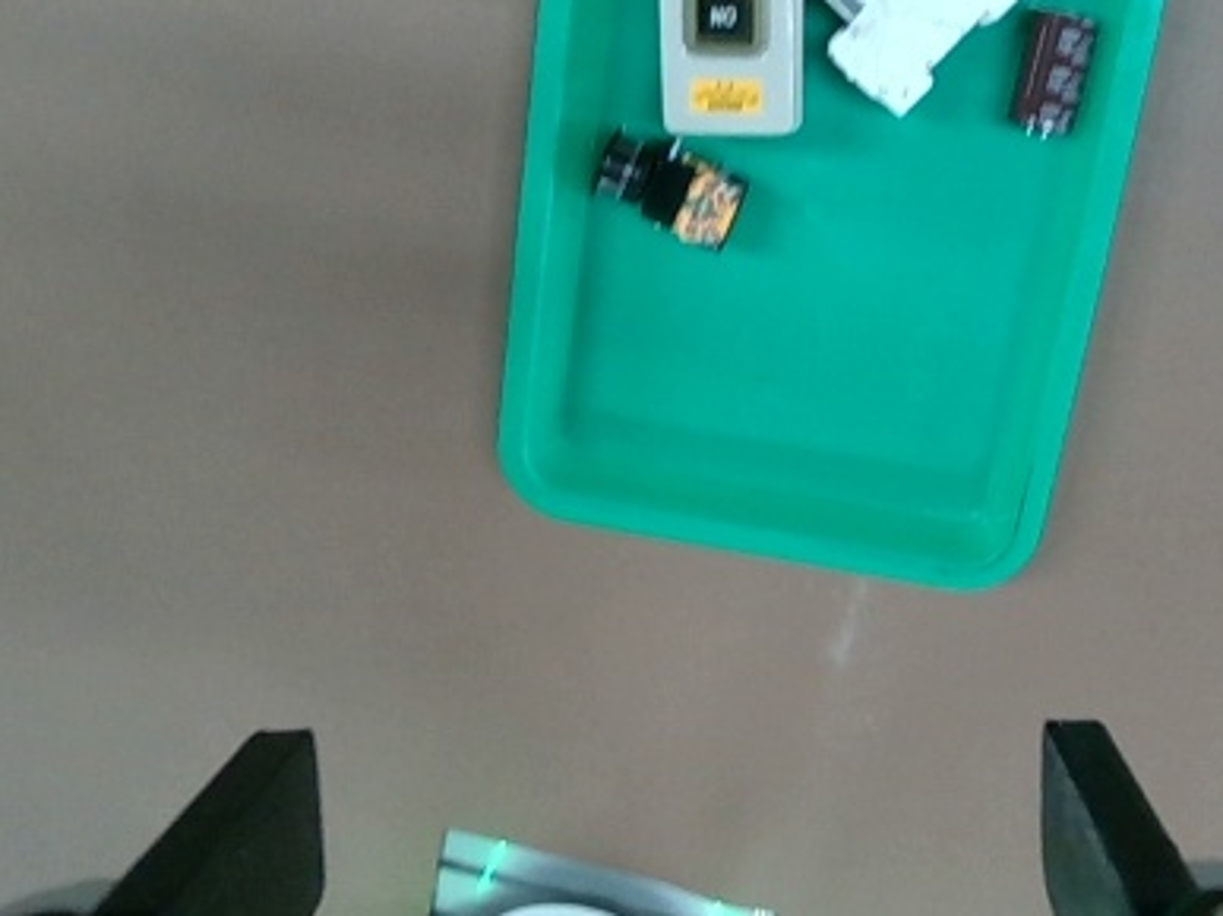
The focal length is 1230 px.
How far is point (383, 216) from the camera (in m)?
0.599
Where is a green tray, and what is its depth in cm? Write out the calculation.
Location: (788, 431)
Edge pixels: (525, 150), (1111, 248)
Size in the image = √((1111 - 525)² + (248 - 150)²) = 594 px
Real size ≈ 26.7 cm
Depth = focal length · real size / size in the image = 1230 · 26.7 / 594 = 55.3 cm
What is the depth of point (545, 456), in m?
0.605
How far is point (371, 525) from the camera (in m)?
0.647
